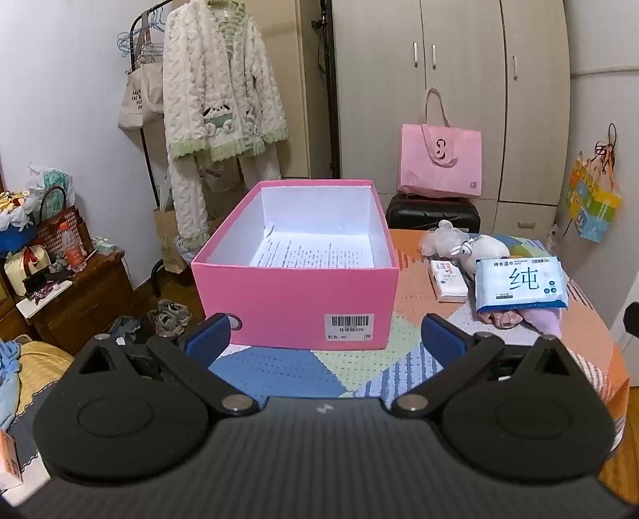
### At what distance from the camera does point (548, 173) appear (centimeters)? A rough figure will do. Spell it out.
One hundred one centimetres.

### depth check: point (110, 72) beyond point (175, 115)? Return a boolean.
True

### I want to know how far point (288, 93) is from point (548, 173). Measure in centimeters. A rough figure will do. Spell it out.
One hundred twenty-two centimetres.

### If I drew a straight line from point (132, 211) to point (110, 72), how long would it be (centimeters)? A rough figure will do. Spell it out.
Seventy-three centimetres.

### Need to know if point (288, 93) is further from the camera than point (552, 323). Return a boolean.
True

